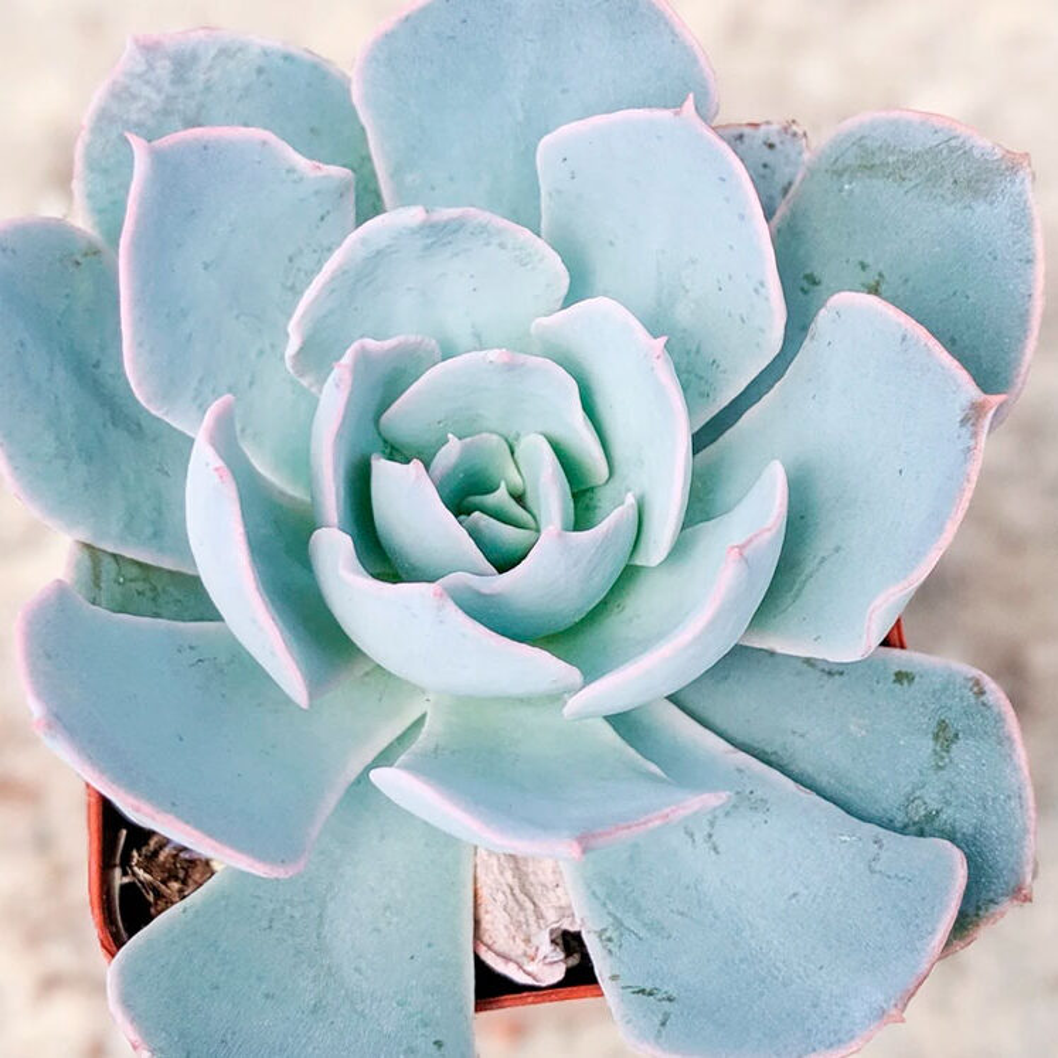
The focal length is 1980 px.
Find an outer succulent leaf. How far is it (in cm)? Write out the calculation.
Pixel: (198, 728)
Opposite edges: (20, 657), (346, 785)
Span in the image = sqrt((346 - 20)^2 + (785 - 657)^2) = 350 px
Real span ≈ 3.1 cm
Depth = focal length * real span / span in the image = 1980 * 3.1 / 350 = 17.5 cm
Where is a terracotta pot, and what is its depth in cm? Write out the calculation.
Pixel: (138, 915)
Opposite edges: (92, 887), (902, 643)
Span in the image = sqrt((902 - 92)^2 + (887 - 643)^2) = 846 px
Real span ≈ 9.2 cm
Depth = focal length * real span / span in the image = 1980 * 9.2 / 846 = 21.5 cm
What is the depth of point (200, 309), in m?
0.187
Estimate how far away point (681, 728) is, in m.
0.198
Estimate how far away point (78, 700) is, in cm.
16.8
